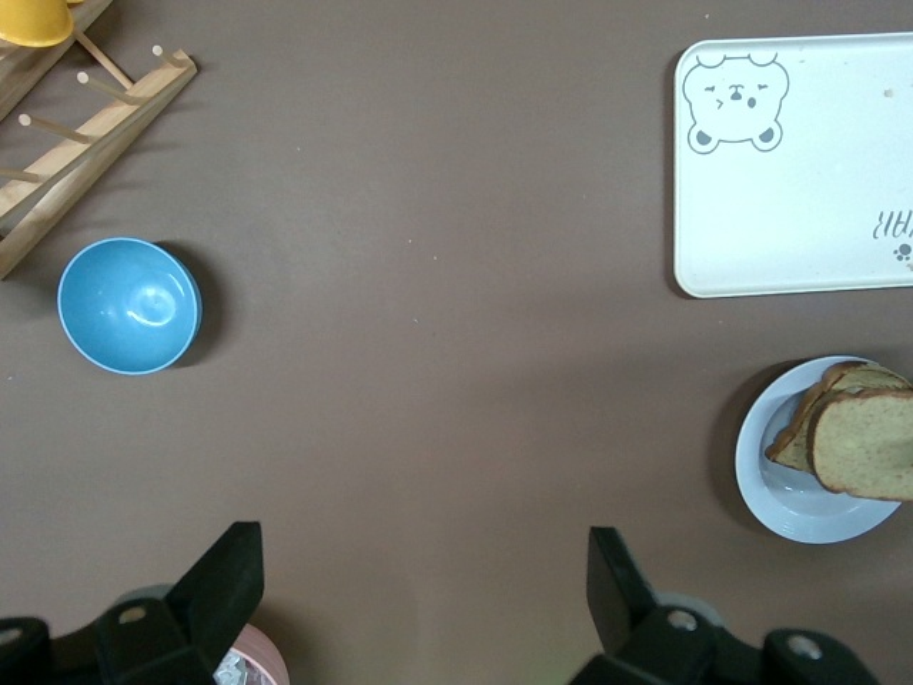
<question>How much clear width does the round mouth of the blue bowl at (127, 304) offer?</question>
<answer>12 cm</answer>
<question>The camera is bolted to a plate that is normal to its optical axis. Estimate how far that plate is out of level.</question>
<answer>8 deg</answer>
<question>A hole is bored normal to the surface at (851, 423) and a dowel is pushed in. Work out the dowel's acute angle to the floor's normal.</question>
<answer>18 deg</answer>
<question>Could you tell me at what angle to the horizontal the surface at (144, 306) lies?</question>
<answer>8 deg</answer>
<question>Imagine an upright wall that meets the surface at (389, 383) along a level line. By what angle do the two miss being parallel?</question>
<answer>90 deg</answer>
